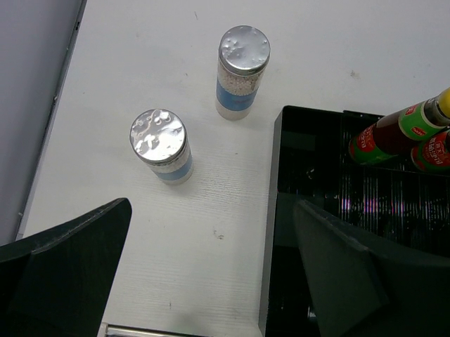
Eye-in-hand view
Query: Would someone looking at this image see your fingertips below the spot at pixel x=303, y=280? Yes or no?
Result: no
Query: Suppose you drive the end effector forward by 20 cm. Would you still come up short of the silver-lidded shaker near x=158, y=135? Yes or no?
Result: no
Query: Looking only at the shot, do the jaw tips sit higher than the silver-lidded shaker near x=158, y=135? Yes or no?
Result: no
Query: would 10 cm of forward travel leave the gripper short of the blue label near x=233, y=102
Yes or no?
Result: yes
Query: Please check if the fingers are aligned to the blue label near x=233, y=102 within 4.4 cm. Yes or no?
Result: no
